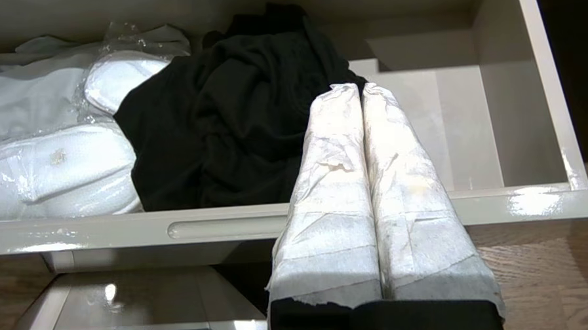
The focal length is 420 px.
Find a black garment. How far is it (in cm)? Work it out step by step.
Position in the image: (212, 120)
Opposite edges: (140, 198), (335, 51)
Size in the image = √((335 - 140)² + (198 - 51)²) = 244 px
Physical size ≈ 25.6 cm
Depth = focal length × physical size / size in the image = 420 × 25.6 / 244 = 44.1 cm
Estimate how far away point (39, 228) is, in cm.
30.5
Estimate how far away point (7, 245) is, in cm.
30.2
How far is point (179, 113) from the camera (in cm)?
43.7
